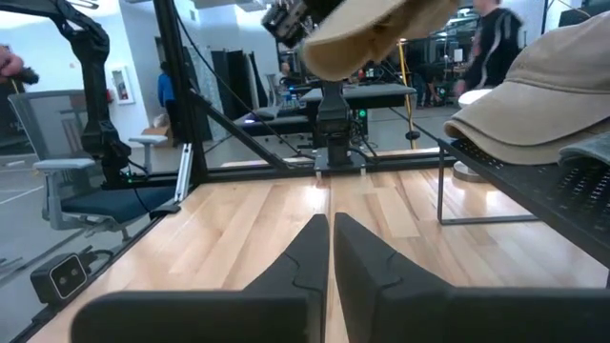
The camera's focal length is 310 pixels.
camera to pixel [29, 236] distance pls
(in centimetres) 228
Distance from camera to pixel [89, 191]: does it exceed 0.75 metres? Yes.
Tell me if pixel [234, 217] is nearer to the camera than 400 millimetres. No.
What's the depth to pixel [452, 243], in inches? 17
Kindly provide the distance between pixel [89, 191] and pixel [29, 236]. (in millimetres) 1132
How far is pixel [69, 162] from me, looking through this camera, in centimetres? 145
